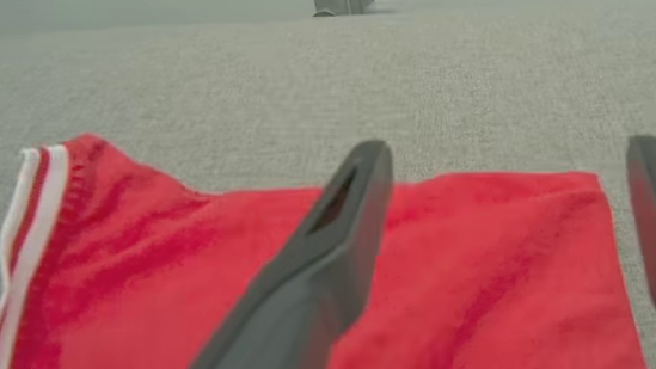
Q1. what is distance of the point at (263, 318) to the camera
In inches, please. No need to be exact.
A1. 3 in.

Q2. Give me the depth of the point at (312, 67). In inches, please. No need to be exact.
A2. 15 in.

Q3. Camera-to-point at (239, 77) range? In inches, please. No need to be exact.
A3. 15 in.

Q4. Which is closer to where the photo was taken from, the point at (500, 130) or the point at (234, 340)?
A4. The point at (234, 340).

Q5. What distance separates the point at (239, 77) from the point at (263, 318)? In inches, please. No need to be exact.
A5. 12 in.

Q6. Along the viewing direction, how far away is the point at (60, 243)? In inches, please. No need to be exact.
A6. 9 in.

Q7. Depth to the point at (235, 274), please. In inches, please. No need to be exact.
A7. 9 in.

